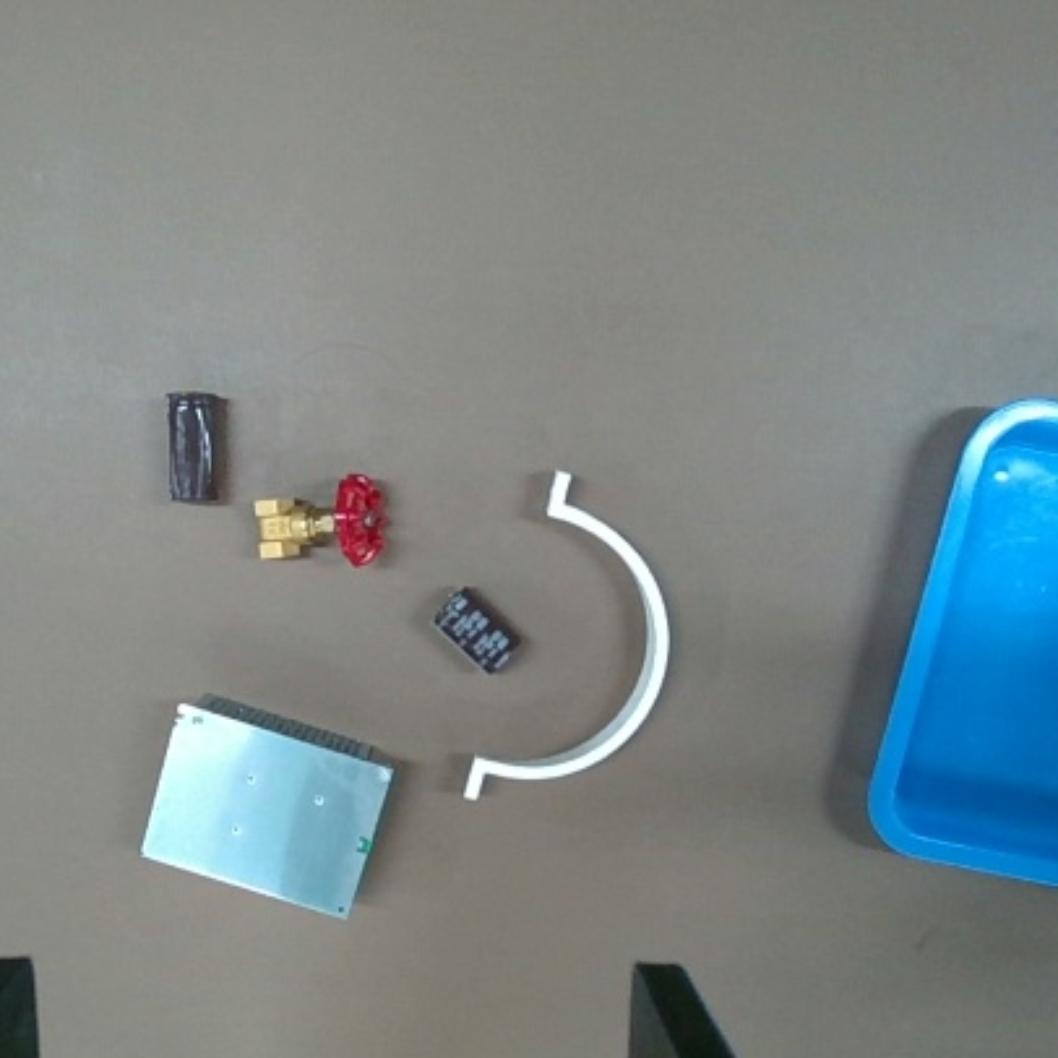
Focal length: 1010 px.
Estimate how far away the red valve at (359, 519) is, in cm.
55.5
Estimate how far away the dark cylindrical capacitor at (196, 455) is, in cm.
56.6
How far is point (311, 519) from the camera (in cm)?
57.8
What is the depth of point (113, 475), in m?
0.604
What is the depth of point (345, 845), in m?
0.592
